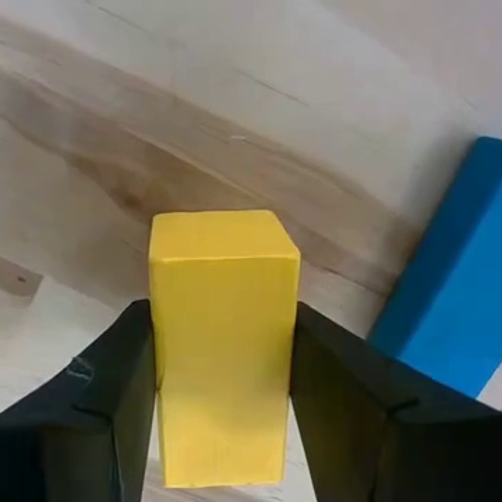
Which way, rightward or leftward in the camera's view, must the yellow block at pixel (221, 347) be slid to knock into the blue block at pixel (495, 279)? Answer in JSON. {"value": "rightward"}
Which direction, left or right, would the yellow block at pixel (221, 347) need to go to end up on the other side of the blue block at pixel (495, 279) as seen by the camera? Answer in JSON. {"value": "right"}
